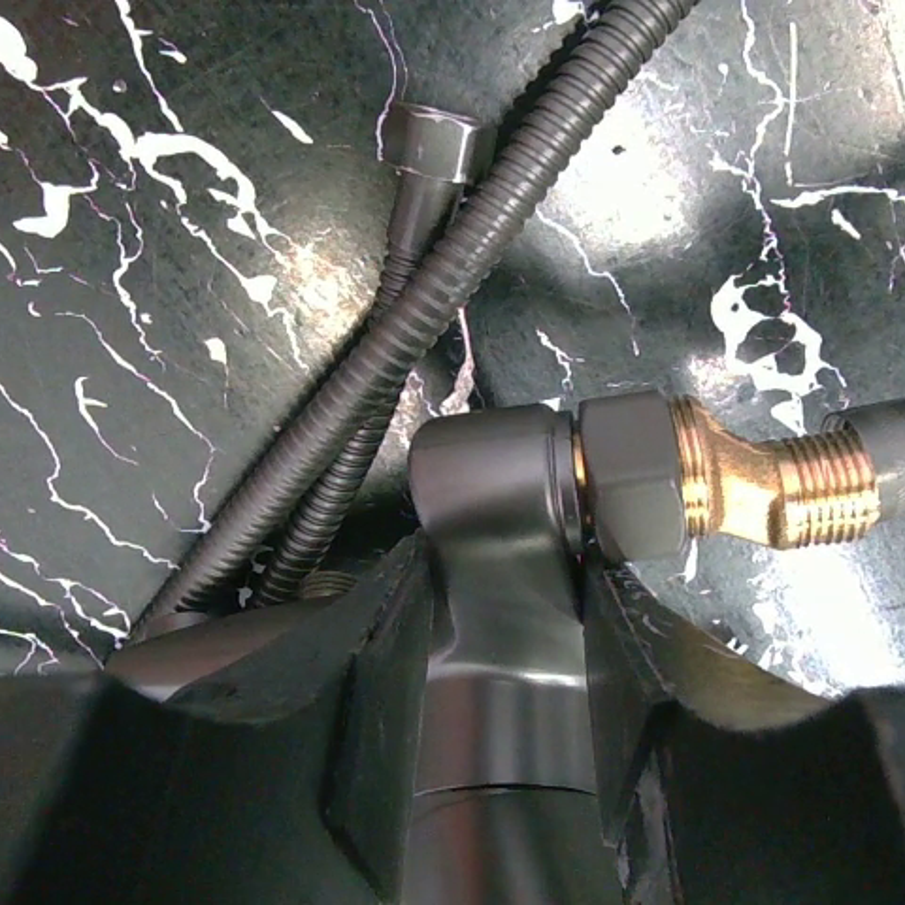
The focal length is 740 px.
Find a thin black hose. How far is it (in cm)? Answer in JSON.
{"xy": [623, 38], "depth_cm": 15.7}
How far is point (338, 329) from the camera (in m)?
0.192
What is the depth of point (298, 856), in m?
0.064
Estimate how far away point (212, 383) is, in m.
0.196
